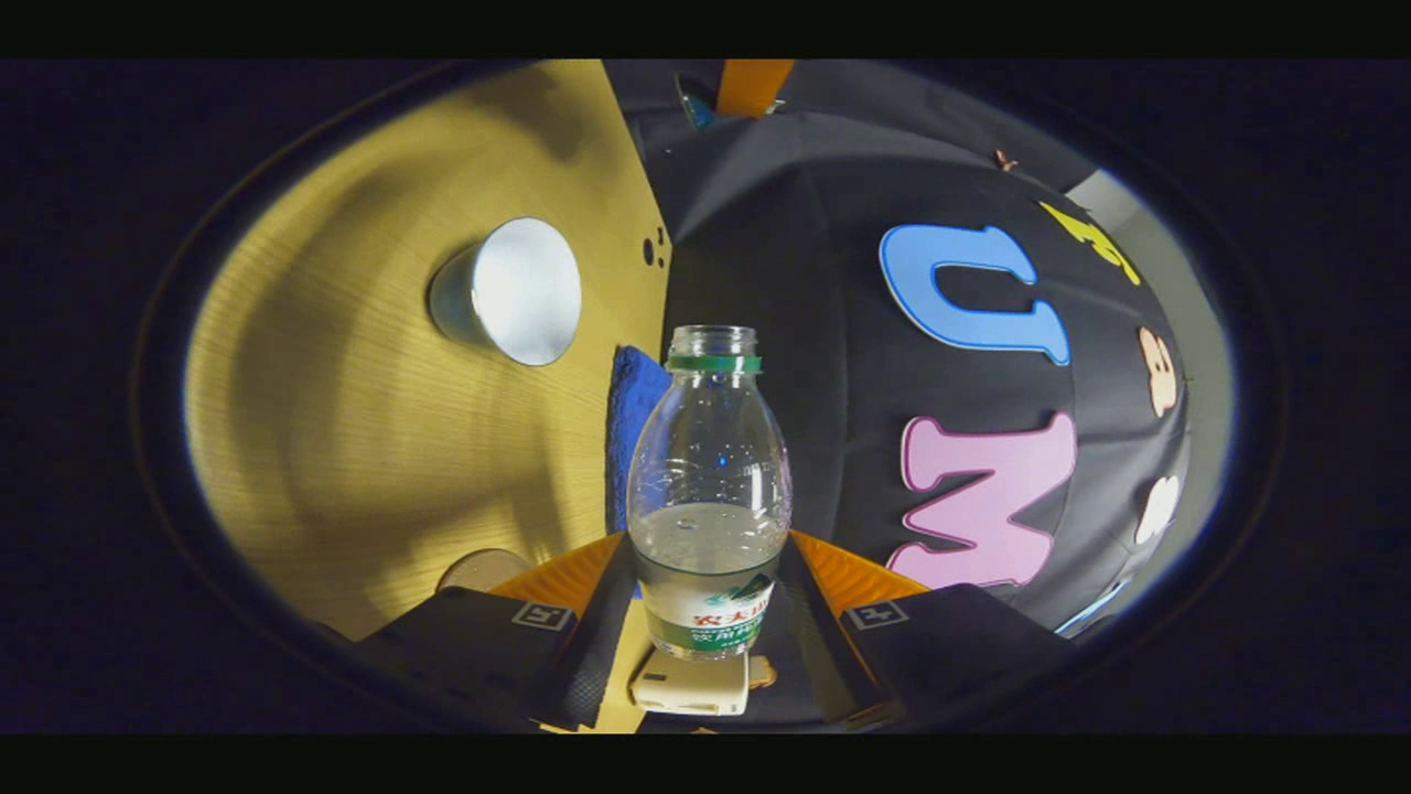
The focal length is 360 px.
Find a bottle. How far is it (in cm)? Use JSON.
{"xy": [708, 478], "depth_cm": 11.3}
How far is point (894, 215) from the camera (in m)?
0.519
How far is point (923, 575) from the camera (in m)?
0.439
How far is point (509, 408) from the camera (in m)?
0.195
